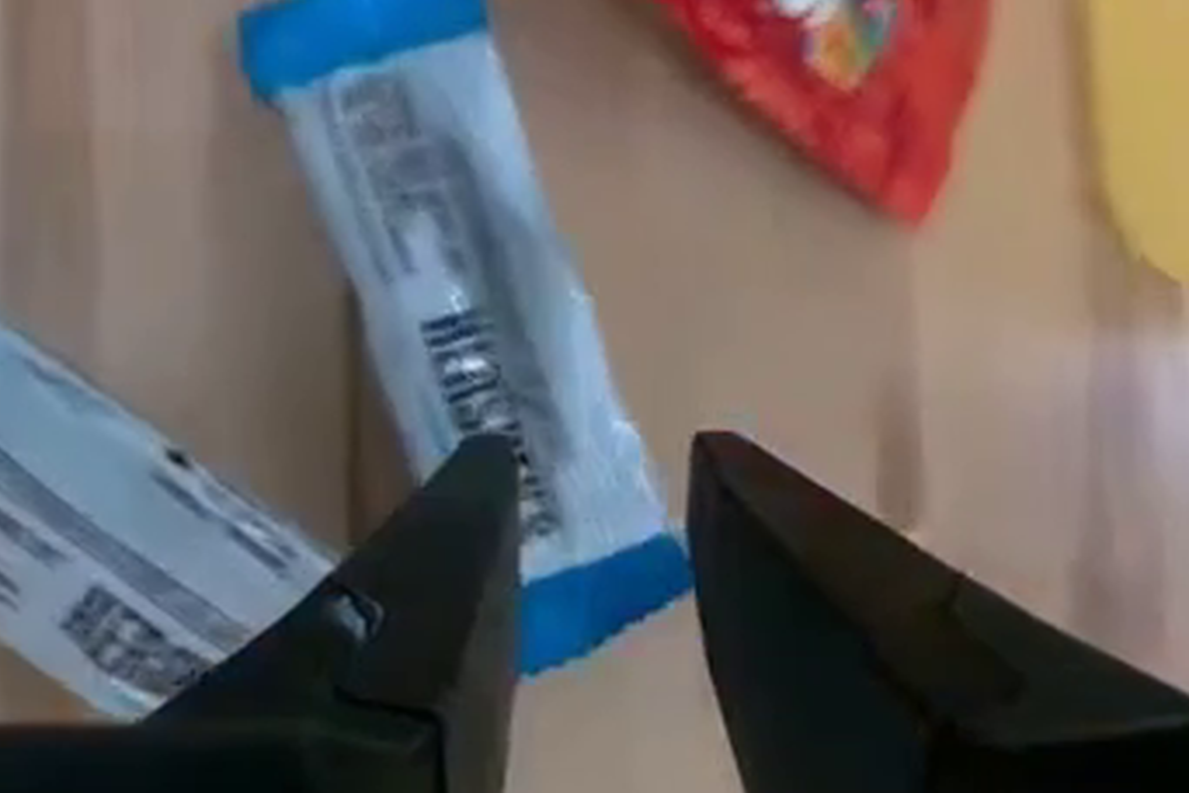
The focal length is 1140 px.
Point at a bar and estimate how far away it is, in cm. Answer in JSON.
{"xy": [457, 311], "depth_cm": 14.1}
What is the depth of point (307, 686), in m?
0.061
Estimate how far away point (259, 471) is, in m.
0.146
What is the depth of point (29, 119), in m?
0.143
